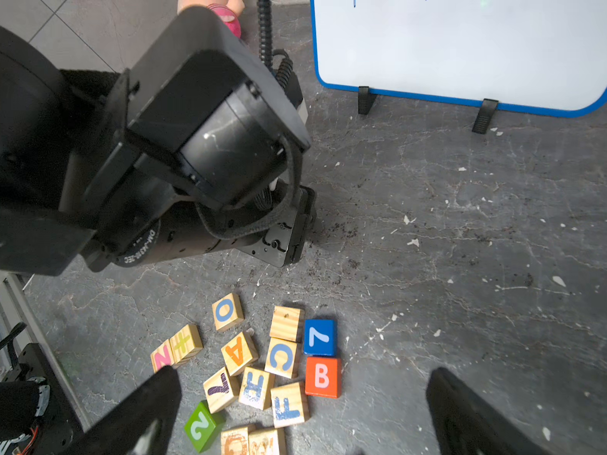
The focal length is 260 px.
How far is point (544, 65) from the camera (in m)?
0.224
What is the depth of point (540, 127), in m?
0.257
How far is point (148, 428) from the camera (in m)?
0.077
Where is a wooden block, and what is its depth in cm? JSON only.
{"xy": [222, 389], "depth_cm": 26.1}
